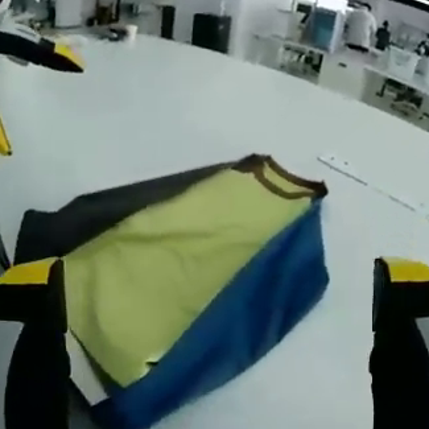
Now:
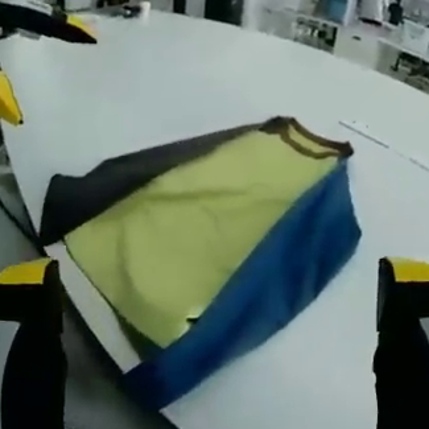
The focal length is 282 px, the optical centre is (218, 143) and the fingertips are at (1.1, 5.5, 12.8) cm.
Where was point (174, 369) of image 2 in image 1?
[135, 408]
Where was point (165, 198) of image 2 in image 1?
[136, 239]
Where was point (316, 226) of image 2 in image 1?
[284, 269]
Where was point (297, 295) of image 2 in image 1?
[261, 339]
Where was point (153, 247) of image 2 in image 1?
[121, 288]
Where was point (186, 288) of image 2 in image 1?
[150, 330]
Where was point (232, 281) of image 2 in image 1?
[197, 323]
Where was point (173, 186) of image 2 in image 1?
[144, 227]
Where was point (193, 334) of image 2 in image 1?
[153, 376]
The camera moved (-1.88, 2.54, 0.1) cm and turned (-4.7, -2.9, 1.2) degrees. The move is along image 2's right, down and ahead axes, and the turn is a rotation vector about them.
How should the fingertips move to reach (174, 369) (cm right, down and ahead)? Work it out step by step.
Same point in image 1: (135, 408)
Lens distortion: too large to triangulate
Depth by eye ≈ 15.0 cm
Right of the camera ≈ -3.1 cm
Down from the camera ≈ 16.0 cm
Offset = (right, down, depth) - fingertips = (-3.1, 16.0, 15.0) - (1.1, 5.5, 12.8) = (-4.2, 10.5, 2.2) cm
Is that point where the fingertips would close? no
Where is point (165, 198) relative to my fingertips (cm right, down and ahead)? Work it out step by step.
Same point in image 1: (136, 239)
Lens distortion: too large to triangulate
Depth by eye ≈ 34.3 cm
Right of the camera ≈ -6.6 cm
Down from the camera ≈ 6.8 cm
Offset = (right, down, depth) - fingertips = (-6.6, 6.8, 34.3) - (1.1, 5.5, 12.8) = (-7.7, 1.3, 21.5) cm
Is that point where the fingertips would close? no
